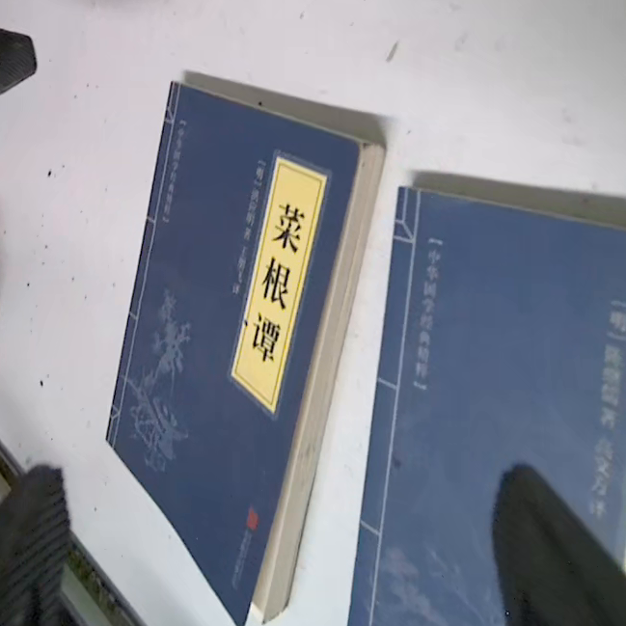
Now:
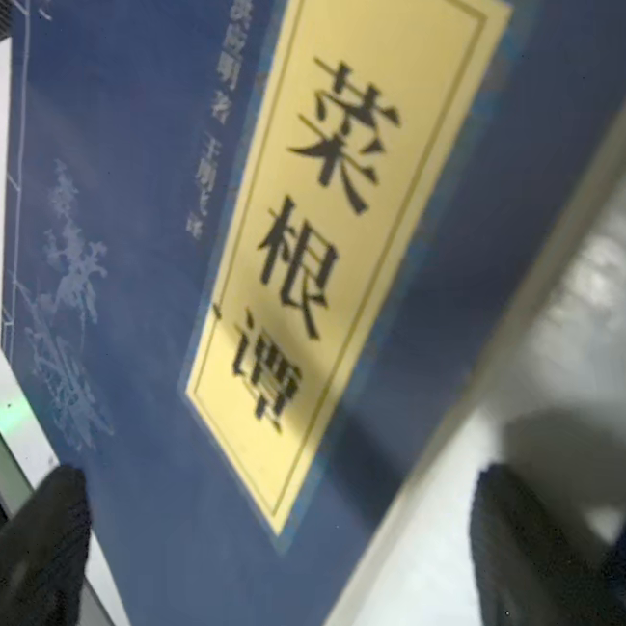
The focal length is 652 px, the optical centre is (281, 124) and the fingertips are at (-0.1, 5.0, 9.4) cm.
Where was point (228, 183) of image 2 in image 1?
[250, 262]
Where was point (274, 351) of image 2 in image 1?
[270, 325]
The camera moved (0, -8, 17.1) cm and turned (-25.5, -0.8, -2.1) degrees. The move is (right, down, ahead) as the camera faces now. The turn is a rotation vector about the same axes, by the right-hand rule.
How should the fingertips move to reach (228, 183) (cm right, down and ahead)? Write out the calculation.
Match in image 1: (250, 262)
Lens distortion: small, but non-square pixels can throw off triangulation
Estimated depth ≈ 10.7 cm
Right of the camera = (x − centre x) × depth ÷ focal length = (228 − 281) × 10.7 ÷ 652 = -0.9 cm
Down from the camera = (y − centre y) × depth ÷ focal length = (183 − 124) × 10.7 ÷ 652 = 1.0 cm
From the fingertips = (right, down, depth) − fingertips = (-0.9, 1.0, 10.7) − (-0.1, 5.0, 9.4) = (-0.8, -4.0, 1.3) cm
If I closed now, would that point be between the fingertips? no
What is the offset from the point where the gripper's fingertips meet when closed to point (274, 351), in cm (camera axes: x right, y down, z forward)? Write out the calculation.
Match in image 1: (270, 325)
Lens distortion: small
With the camera's turn undone = (270, 325) rotated by (25.5, 0.8, 2.1) degrees = (278, 28)
Parallax in y = 28 − 351 = -323 px
Pixels from centre = 28 − 124 = -96 px
Depth = (focal length × move down − pixels from centre × move ahead) ÷ parallax = (652 × (-8) − (-96) × 17.1) ÷ (-323) = (-5216 − (-1641.6)) ÷ (-323) = -3574.4 ÷ (-323) = 11.1 cm
Right of the camera ≈ -0.1 cm
Down from the camera ≈ 3.6 cm
From the fingertips = (right, down, depth) − fingertips = (-0.1, 3.6, 11.1) − (-0.1, 5.0, 9.4) = (0.0, -1.4, 1.7) cm
If I closed now, would that point be between the fingertips? no
